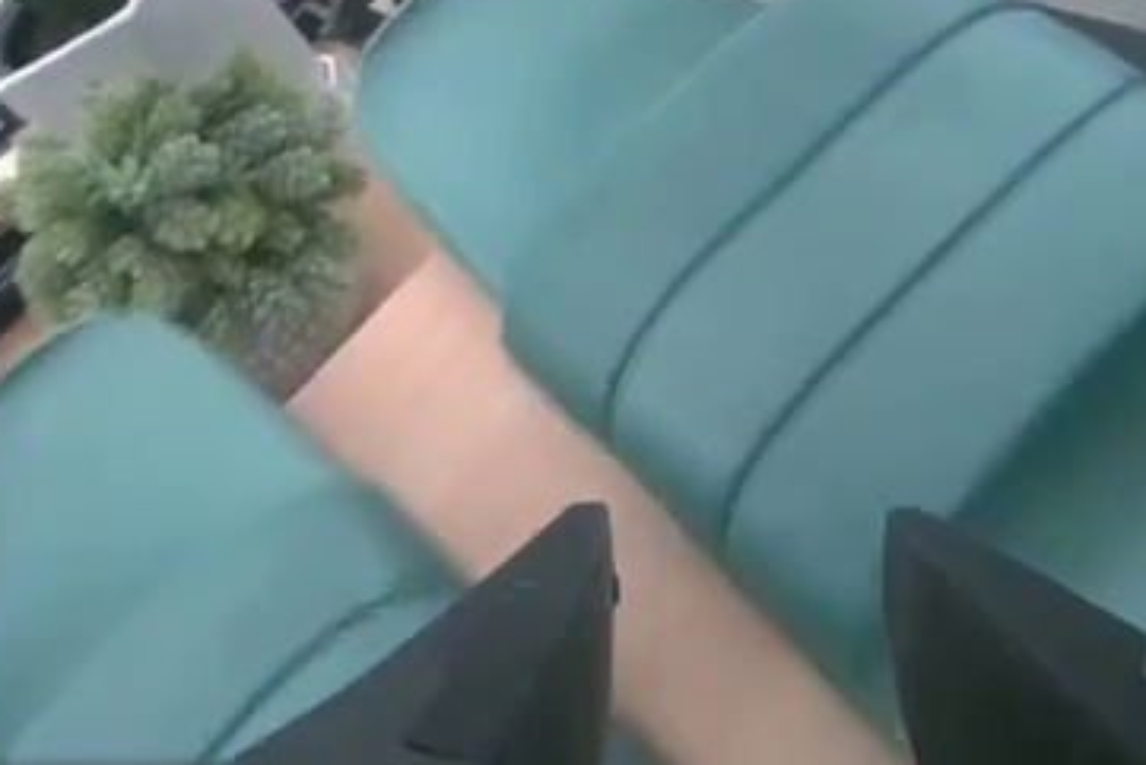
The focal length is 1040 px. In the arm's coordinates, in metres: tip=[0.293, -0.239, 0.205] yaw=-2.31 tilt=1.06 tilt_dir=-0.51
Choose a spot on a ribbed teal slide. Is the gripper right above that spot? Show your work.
Ribbed teal slide: pixel (896, 265)
Spot straight below the gripper: (856, 704)
Error right in the image: about 0.019 m
Error up in the image: about 0.049 m
Image right, in the arm's axes = (cos(yaw), sin(yaw)) = (cos(-2.31), sin(-2.31)) = (-0.674, -0.739)
Image up, in the arm's axes = (-sin(yaw), cos(yaw)) = (0.739, -0.674)
Move = error right * image right + error up * image up = 0.019 * (-0.674, -0.739) + 0.049 * (0.739, -0.674) = (0.023, -0.047) m
Goal = tip + move = (0.293, -0.239) + (0.023, -0.047) = (0.316, -0.286) m
Distance to move = sqrt(0.023^2 + (-0.047)^2) = 0.052 m
Lined up (within 0.02 m)? 0.052 >= 0.02, so no
